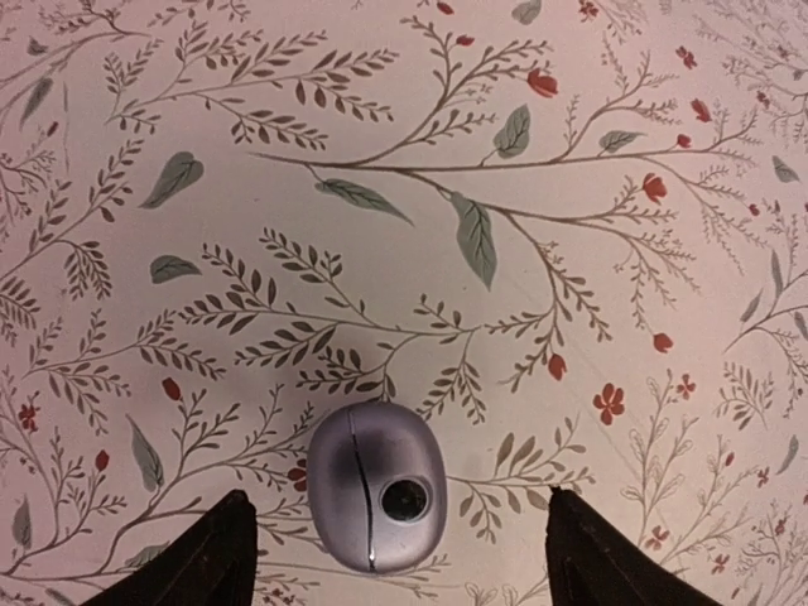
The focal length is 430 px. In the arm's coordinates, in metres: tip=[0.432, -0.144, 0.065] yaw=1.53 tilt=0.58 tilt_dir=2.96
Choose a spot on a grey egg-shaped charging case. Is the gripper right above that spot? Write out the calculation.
Grey egg-shaped charging case: at (376, 476)
Where the gripper would land: (391, 473)
Gap right in the image: about -0.005 m
Gap up in the image: about -0.001 m
Image right, in the arm's axes = (cos(yaw), sin(yaw)) = (cos(1.53), sin(1.53)) = (0.041, 0.999)
Image up, in the arm's axes = (-sin(yaw), cos(yaw)) = (-0.999, 0.041)
Move = gap right * image right + gap up * image up = -0.005 * (0.041, 0.999) + (-0.001) * (-0.999, 0.041) = (0.001, -0.005) m
Target = tip + move = (0.432, -0.144) + (0.001, -0.005) = (0.433, -0.149) m
Distance to move = sqrt(0.001^2 + (-0.005)^2) = 0.005 m
Lined up (within 0.02 m)? 0.005 < 0.02, so yes
